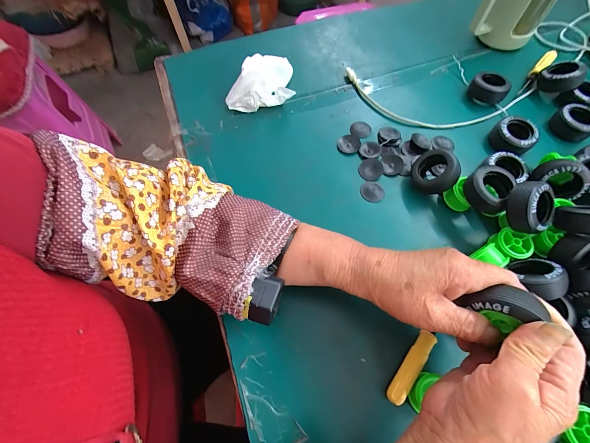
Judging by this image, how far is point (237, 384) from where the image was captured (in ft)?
0.798

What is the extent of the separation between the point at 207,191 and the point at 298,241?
0.297 feet

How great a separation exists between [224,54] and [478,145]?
367 mm

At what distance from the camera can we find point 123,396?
0.195 meters

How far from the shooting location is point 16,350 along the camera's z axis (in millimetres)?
147

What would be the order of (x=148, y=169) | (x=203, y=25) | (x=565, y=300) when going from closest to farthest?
1. (x=148, y=169)
2. (x=565, y=300)
3. (x=203, y=25)

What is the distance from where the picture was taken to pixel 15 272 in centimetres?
15.4

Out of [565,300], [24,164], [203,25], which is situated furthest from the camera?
[203,25]

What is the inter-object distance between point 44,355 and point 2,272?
0.166ft

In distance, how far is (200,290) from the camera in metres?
0.216

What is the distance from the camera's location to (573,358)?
175mm

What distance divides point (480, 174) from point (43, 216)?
0.368m

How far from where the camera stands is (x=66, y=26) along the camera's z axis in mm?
1170

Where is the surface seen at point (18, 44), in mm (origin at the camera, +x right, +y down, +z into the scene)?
(-703, -450, 716)

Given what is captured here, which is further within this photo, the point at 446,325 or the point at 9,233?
the point at 446,325

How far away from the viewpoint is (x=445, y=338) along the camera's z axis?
29.2cm

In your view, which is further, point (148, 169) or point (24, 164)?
point (148, 169)

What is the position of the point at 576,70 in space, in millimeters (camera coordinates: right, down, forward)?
(371, -199, 370)

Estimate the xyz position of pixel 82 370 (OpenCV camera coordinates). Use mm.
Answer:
(-129, 90, 170)

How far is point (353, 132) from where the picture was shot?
1.212 feet

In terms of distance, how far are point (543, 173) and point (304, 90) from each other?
0.302 meters

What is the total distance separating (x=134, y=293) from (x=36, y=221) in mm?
91

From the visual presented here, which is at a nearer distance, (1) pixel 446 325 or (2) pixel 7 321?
(2) pixel 7 321
